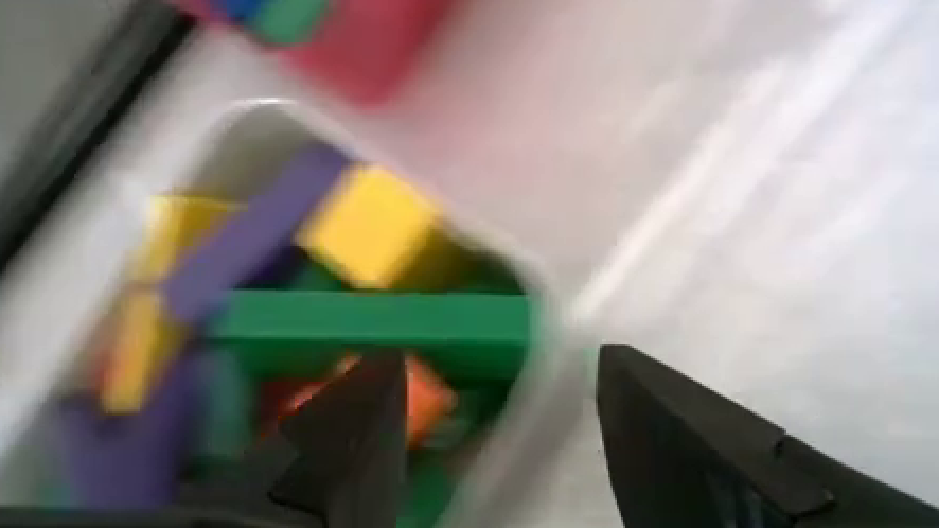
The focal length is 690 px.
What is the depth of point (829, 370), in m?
0.219
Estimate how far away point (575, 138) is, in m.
0.271
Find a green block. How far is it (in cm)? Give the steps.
Pixel: (289, 331)
Edges: (208, 333), (528, 338)
Size in pixels = √((528 − 208)² + (338 − 333)²) = 320 px
Physical size ≈ 8.7 cm
Distance = focal length × physical size / size in pixels = 690 × 8.7 / 320 = 18.8 cm
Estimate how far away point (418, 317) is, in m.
0.189
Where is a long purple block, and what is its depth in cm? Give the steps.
Pixel: (227, 261)
Edges: (170, 312), (342, 157)
Size in pixels = √((342 − 170)² + (312 − 157)²) = 232 px
Physical size ≈ 7.2 cm
Distance = focal length × physical size / size in pixels = 690 × 7.2 / 232 = 21.4 cm
